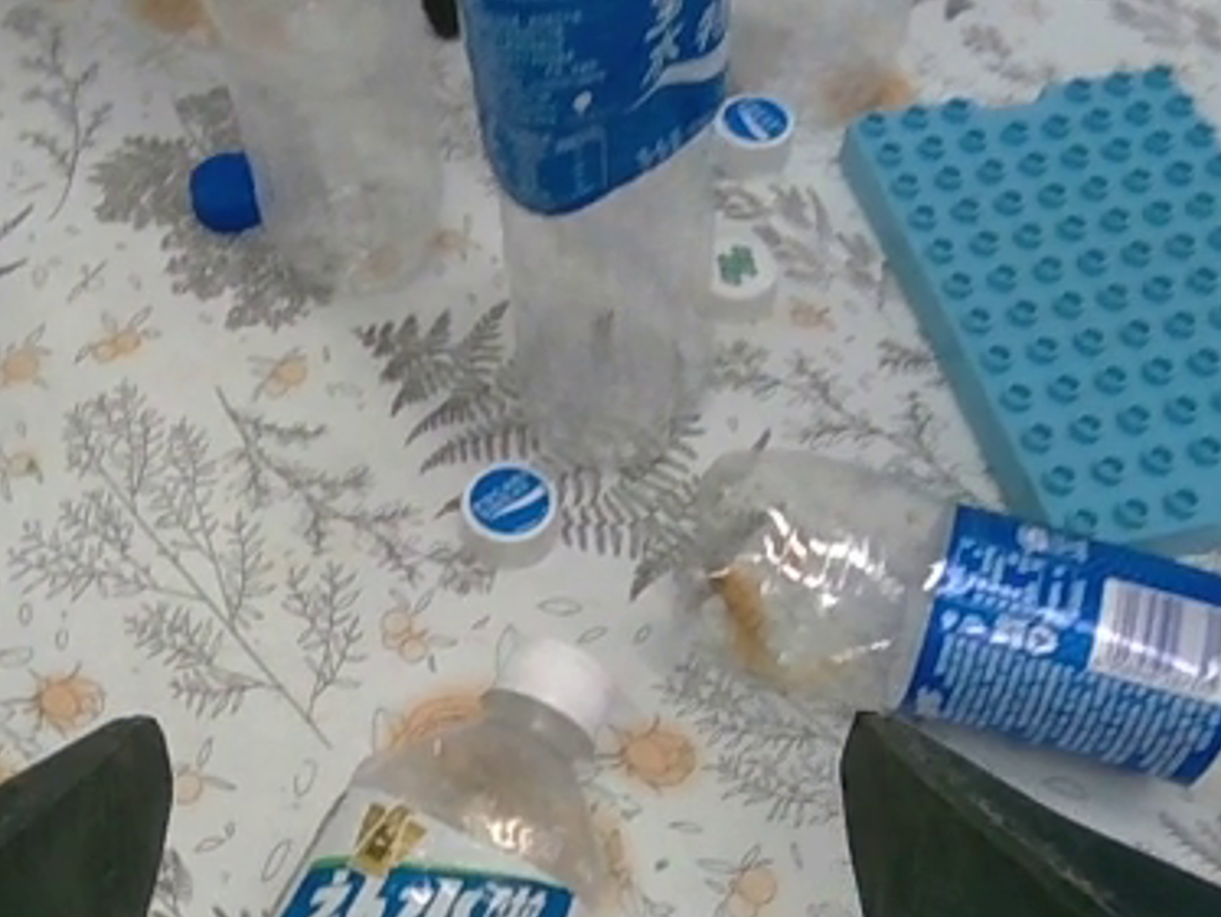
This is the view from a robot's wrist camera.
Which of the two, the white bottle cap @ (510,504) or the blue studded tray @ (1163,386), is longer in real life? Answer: blue studded tray
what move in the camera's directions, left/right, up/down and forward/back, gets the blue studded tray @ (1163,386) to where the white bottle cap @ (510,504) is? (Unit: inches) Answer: left 8.1, down 1.5 and back 0.5
